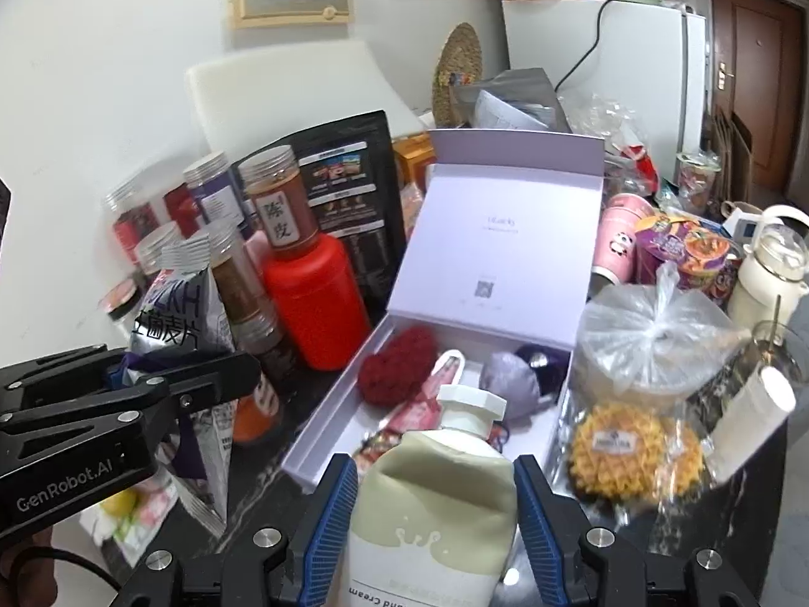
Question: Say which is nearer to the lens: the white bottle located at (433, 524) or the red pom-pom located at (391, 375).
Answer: The white bottle.

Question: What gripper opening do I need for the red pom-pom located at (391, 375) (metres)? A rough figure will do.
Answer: 0.06 metres.

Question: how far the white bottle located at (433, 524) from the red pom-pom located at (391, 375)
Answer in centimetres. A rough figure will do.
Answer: 29 centimetres.

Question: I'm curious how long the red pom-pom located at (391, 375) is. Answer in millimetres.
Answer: 99 millimetres.

